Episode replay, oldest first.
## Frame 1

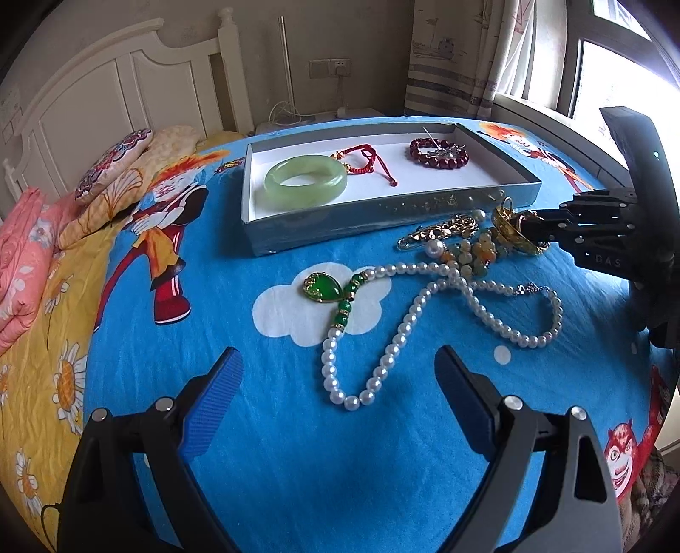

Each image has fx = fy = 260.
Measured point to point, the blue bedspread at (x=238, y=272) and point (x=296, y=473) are 137 millimetres apart.
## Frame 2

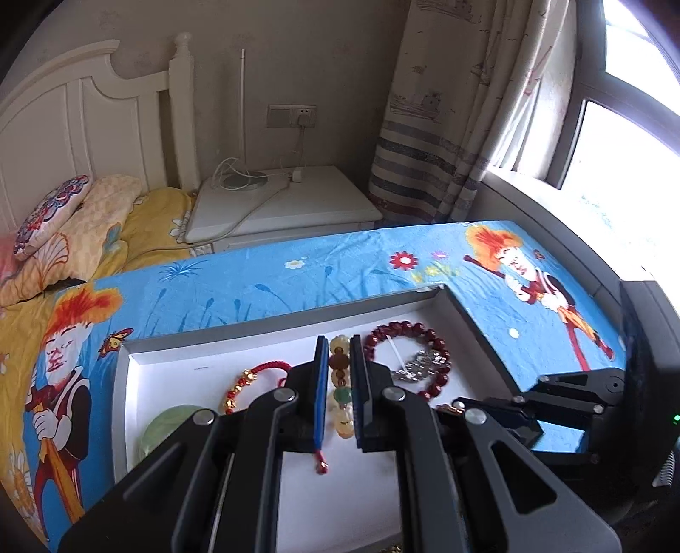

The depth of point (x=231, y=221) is 609 millimetres.
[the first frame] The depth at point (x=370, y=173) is 256 millimetres.
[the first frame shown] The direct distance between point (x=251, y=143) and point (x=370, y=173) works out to 147 millimetres.
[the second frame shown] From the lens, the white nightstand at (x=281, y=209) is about 671 millimetres away.
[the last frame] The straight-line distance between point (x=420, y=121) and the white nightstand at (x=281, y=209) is 468 millimetres.
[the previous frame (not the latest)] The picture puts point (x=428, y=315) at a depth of 152 millimetres.
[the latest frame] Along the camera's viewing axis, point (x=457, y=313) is 221 millimetres out.
